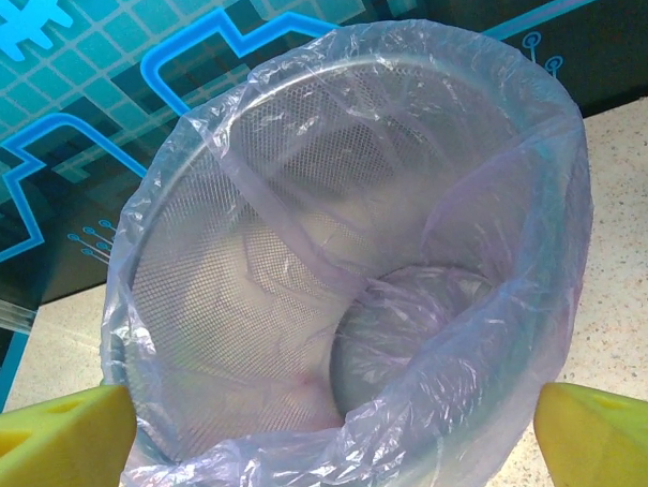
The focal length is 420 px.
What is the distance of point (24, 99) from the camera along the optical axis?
45.3 cm

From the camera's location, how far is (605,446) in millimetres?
71

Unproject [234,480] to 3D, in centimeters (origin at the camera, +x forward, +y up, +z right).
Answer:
(17.2, -9.9, -3.8)

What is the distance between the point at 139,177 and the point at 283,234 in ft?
0.96

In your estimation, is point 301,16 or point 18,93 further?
point 18,93

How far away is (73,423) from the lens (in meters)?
0.07

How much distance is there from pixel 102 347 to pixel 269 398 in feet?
0.48

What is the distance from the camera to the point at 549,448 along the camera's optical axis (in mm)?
88

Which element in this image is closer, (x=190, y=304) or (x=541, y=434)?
(x=541, y=434)

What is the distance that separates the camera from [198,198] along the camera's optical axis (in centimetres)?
31.4

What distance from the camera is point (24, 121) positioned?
0.48 meters

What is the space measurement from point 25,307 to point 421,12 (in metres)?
0.93

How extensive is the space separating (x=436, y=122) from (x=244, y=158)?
5.61 inches

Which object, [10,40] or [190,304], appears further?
[10,40]

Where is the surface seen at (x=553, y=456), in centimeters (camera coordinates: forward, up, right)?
(8.6, -4.5, 4.8)

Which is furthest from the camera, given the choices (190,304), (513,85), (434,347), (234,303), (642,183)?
(642,183)

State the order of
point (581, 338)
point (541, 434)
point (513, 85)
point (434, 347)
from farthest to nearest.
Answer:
1. point (581, 338)
2. point (513, 85)
3. point (434, 347)
4. point (541, 434)

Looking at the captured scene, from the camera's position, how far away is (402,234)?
0.42 metres

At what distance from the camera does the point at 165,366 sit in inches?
10.03

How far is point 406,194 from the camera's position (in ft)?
1.20

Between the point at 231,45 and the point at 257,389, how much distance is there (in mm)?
322

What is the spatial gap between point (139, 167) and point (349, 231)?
0.31 metres

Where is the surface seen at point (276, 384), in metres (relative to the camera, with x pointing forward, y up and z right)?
(0.371, -0.126, -0.042)
